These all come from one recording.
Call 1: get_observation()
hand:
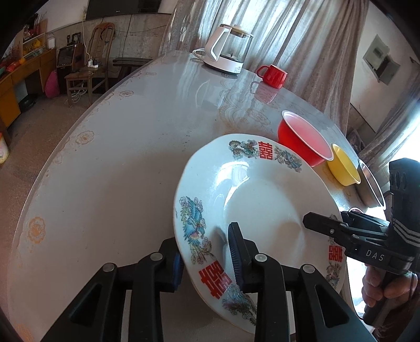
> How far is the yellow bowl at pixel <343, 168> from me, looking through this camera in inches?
The z-distance from the camera to the yellow bowl at pixel <343, 168> is 9.7 inches.
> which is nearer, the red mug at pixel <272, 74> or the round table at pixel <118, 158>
Comparing the red mug at pixel <272, 74> and the round table at pixel <118, 158>, the smaller distance from the camera belongs to the round table.
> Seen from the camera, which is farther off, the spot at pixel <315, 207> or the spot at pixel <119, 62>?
Of the spot at pixel <315, 207> and the spot at pixel <119, 62>, the one farther from the camera is the spot at pixel <119, 62>.
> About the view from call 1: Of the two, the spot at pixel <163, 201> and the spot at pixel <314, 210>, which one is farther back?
Of the spot at pixel <163, 201> and the spot at pixel <314, 210>, the one sitting further away is the spot at pixel <314, 210>.
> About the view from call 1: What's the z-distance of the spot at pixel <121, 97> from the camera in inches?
From the lens, the spot at pixel <121, 97> is about 8.2 inches away.
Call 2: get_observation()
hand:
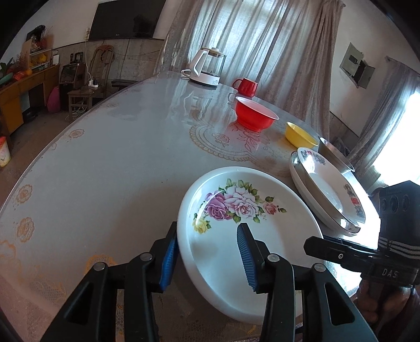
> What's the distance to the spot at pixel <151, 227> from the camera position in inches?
From the lens, the spot at pixel <151, 227> is about 4.9 inches away.
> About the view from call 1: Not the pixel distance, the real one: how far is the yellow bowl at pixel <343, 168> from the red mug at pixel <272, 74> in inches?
Measured in 3D, the distance from the yellow bowl at pixel <343, 168> to the red mug at pixel <272, 74> is 18.2 inches.
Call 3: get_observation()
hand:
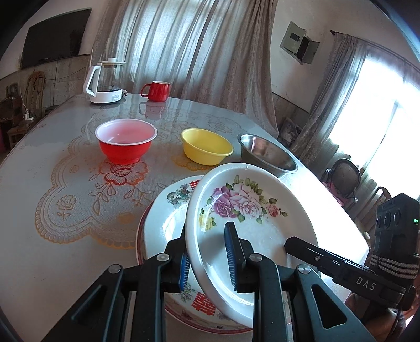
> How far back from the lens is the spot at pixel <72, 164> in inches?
The distance from the camera to the spot at pixel <72, 164> is 8.3 inches.
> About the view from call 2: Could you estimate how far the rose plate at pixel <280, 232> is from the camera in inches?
The rose plate at pixel <280, 232> is at a depth of 6.1 inches.
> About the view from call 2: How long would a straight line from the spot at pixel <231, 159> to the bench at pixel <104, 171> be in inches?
A straight line from the spot at pixel <231, 159> to the bench at pixel <104, 171> would be 6.7 inches long.
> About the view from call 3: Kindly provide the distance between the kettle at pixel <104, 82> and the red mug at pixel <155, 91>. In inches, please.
Between the kettle at pixel <104, 82> and the red mug at pixel <155, 91>, the distance is 8.9 inches.
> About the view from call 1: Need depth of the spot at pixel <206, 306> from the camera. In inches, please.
The spot at pixel <206, 306> sits 3.9 inches from the camera.
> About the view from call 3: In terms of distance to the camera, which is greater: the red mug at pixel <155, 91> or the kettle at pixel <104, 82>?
From the camera's viewpoint, the farther of the red mug at pixel <155, 91> and the kettle at pixel <104, 82> is the red mug.
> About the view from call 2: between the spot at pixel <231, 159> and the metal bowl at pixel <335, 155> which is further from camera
Checking the spot at pixel <231, 159> against the metal bowl at pixel <335, 155>, the farther from the camera turns out to be the metal bowl at pixel <335, 155>.
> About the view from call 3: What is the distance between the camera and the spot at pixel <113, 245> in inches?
The camera is separated from the spot at pixel <113, 245> by 5.9 inches.
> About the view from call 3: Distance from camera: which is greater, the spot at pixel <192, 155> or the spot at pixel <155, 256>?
Between the spot at pixel <155, 256> and the spot at pixel <192, 155>, the one that lies farther from the camera is the spot at pixel <192, 155>.
